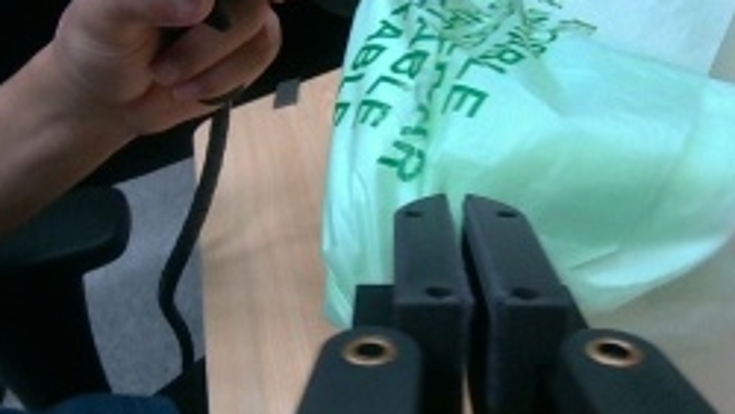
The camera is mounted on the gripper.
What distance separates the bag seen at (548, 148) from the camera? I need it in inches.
4.6 in.
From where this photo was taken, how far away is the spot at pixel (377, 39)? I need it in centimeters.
15.9 cm.
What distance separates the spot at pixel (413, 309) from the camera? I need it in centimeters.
7.9 cm.
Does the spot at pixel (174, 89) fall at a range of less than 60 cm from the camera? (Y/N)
Y.
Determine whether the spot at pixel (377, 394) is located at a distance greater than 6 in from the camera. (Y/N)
N.
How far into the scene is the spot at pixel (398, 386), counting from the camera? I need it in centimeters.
6.6 cm.
